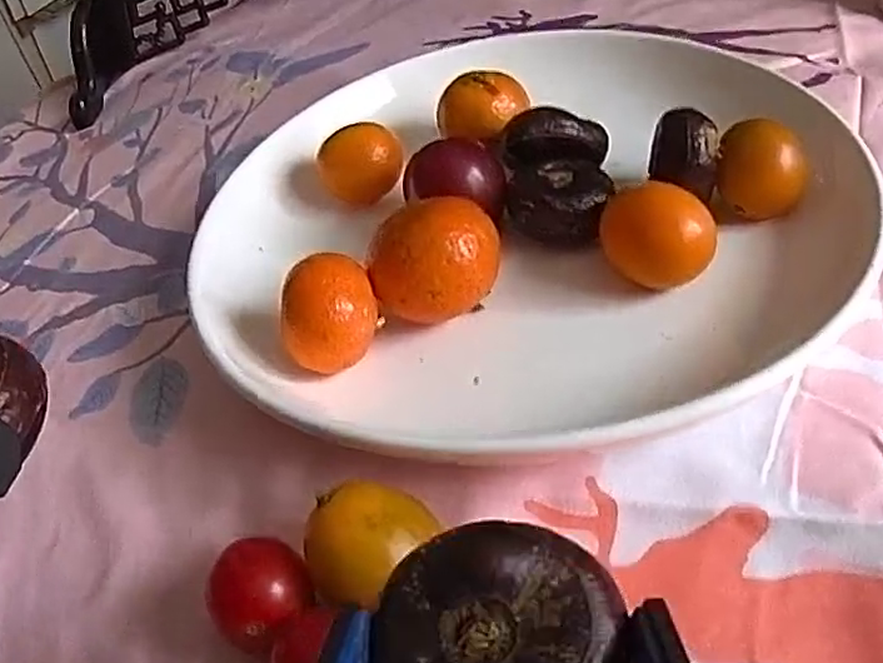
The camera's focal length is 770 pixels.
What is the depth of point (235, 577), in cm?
18.9
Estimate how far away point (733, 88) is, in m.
0.304
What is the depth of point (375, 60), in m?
0.424
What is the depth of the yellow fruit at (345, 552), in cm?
19.5
